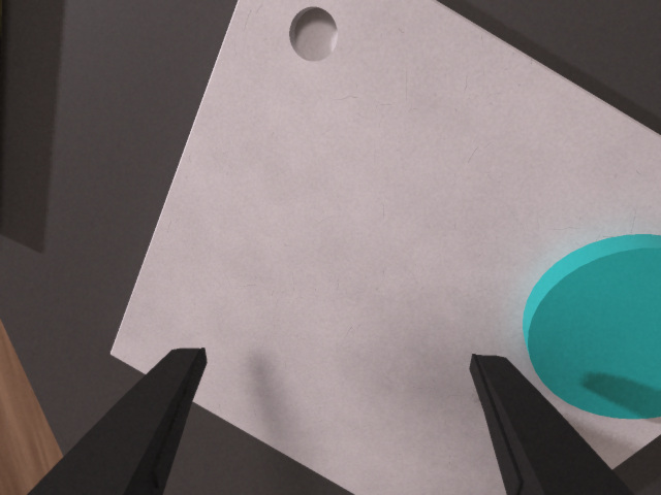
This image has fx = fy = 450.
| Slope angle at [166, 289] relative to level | 0° |
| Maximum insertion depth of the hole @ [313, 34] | 0.4 cm |
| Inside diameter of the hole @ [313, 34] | 1.2 cm |
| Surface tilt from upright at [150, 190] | 90° |
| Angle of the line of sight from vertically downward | 27° |
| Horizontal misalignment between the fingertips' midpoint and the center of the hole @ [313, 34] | 7.3 cm |
